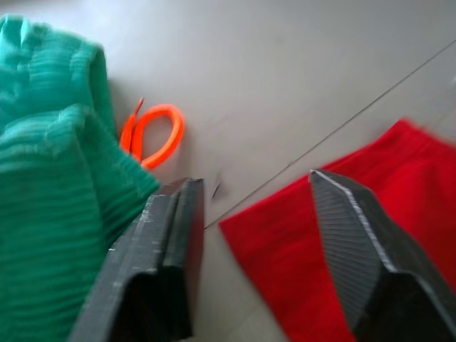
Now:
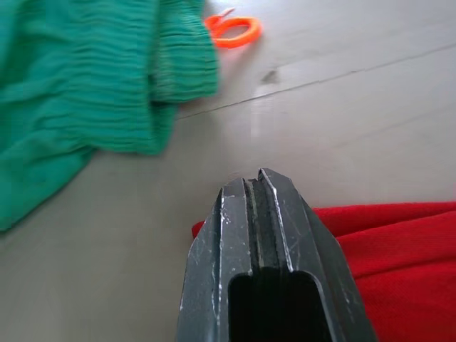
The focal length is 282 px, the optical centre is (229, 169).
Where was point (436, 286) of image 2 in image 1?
out of view
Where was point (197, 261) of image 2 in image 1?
on the gripper
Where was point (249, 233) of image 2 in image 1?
on the gripper
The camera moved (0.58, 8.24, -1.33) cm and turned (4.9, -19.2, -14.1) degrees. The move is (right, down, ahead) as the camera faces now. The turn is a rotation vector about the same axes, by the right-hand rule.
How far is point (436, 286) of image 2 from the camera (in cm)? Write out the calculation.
Match in image 1: out of view, so can't triangulate
Depth by eye ≈ 7.6 cm
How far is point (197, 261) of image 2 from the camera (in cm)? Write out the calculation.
Match in image 1: it moves with the camera, so can't triangulate
Depth by eye ≈ 6.1 cm
